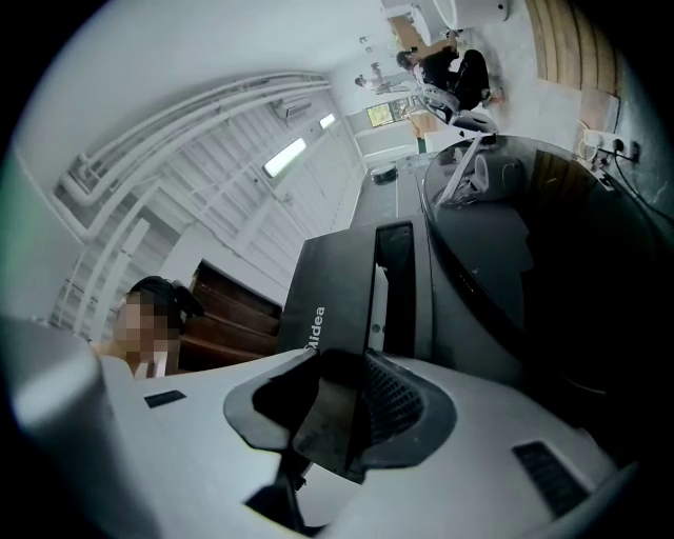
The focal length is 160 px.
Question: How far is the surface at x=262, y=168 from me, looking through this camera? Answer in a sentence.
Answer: The distance between the lens and the surface at x=262, y=168 is 169.8 cm.

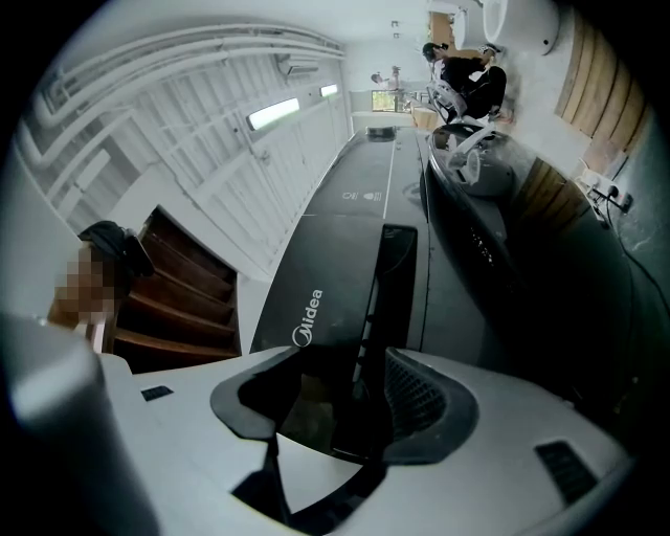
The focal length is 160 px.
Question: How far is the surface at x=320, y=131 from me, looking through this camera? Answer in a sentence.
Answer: The distance between the lens and the surface at x=320, y=131 is 329.6 cm.

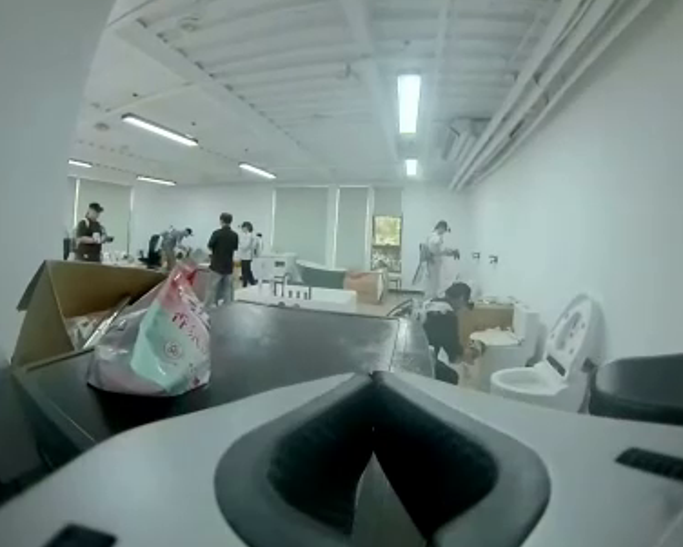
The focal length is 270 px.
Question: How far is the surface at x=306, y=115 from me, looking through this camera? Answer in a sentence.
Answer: The distance between the lens and the surface at x=306, y=115 is 329.9 cm.

